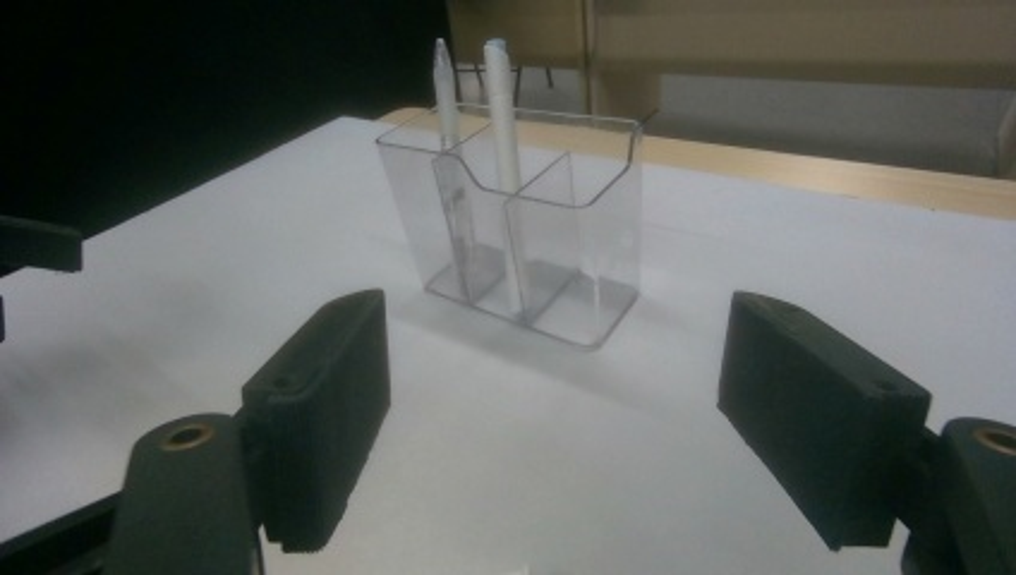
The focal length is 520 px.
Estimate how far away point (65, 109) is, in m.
0.87
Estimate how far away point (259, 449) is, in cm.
6.5
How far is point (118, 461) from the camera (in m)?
0.26
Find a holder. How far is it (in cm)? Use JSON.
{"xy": [528, 255], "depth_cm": 25.5}
